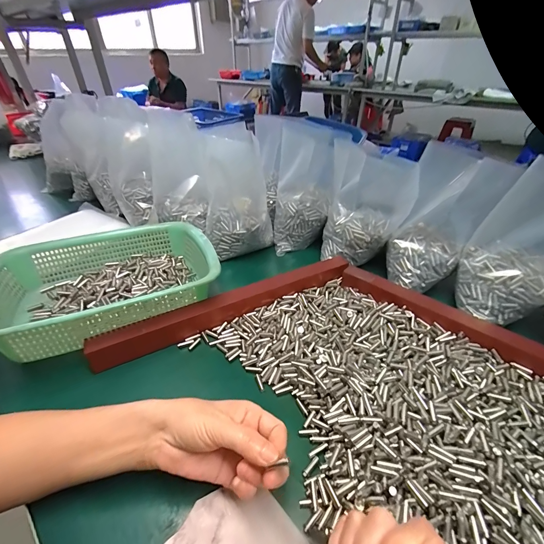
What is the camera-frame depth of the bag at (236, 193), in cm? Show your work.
Edges: (221, 127), (241, 255)
True size parallel to the image plane ≈ 25.3 cm
Apparent size = √((241 - 221)² + (255 - 127)²) = 130 px
Focal length ≈ 280 px
Distance = focal length · true size / apparent size = 280 · 25.3 / 130 = 54.5 cm
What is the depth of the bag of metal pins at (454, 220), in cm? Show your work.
Edges: (474, 152), (419, 292)
True size parallel to the image plane ≈ 22.9 cm
Apparent size = √((474 - 419)² + (292 - 152)²) = 150 px
Distance = focal length · true size / apparent size = 280 · 22.9 / 150 = 42.7 cm
